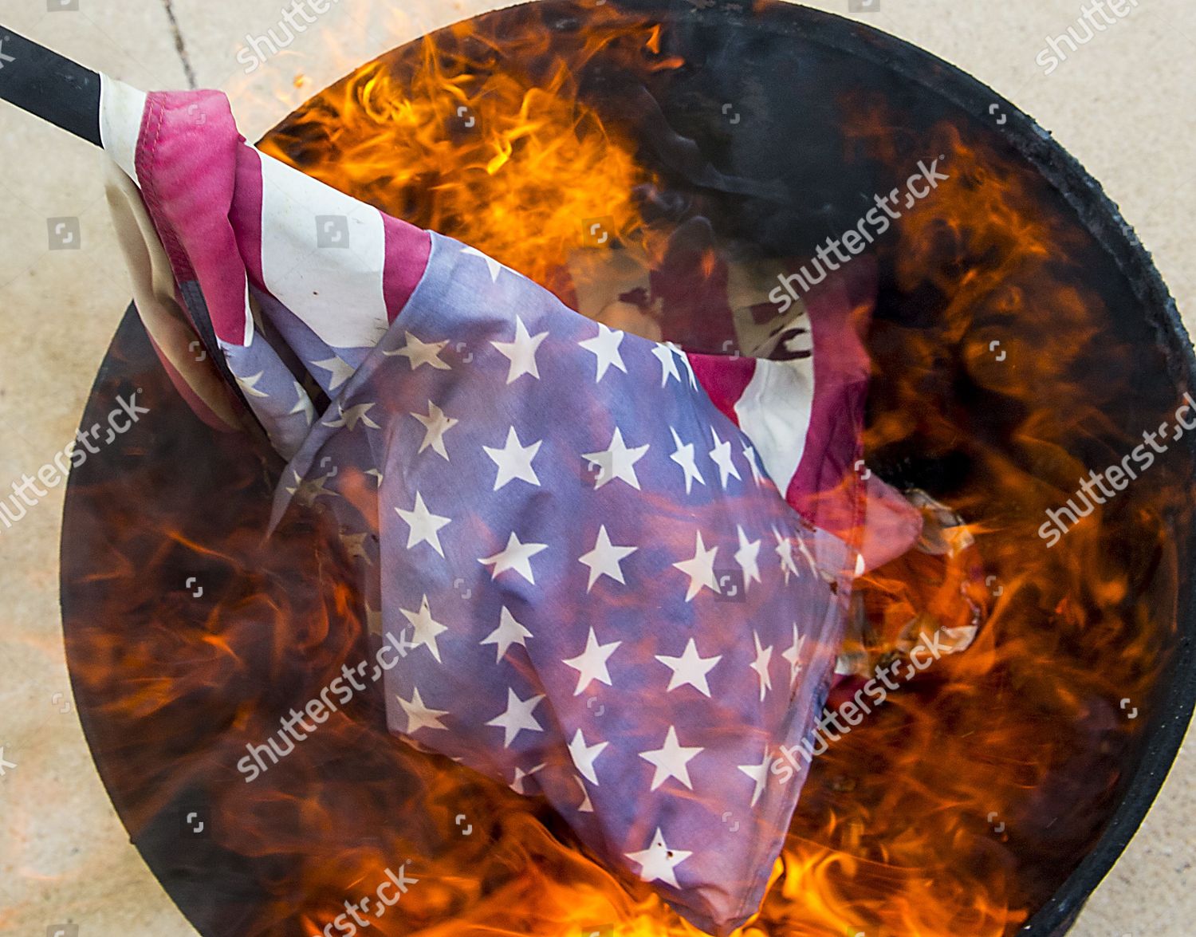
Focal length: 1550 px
The real-world length of the white star on flag near (700, 568) comes to approximately 5cm.
